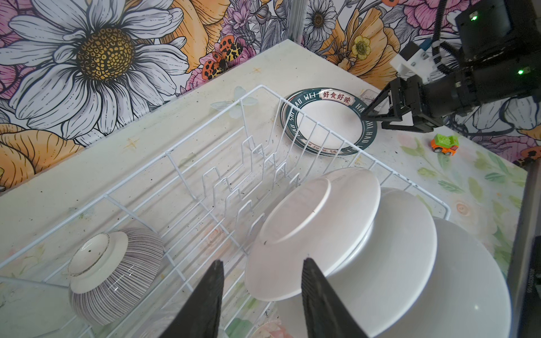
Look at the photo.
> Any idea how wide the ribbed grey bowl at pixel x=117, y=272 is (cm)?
9.7
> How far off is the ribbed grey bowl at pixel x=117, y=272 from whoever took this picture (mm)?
225
